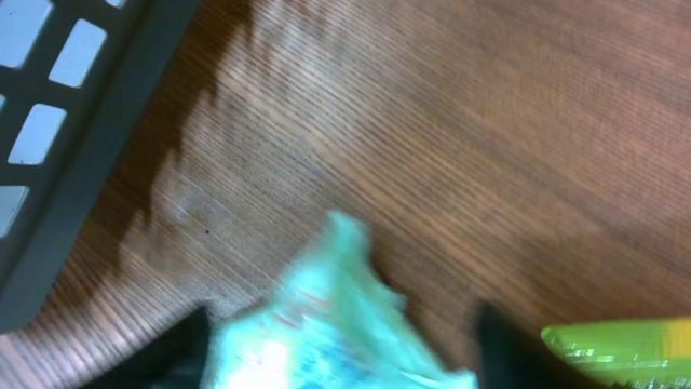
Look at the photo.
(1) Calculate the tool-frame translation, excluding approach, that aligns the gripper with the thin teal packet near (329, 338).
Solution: Go 0.6 cm to the left and 4.4 cm down.
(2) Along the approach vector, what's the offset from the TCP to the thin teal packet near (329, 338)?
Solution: Around 3.3 cm to go.
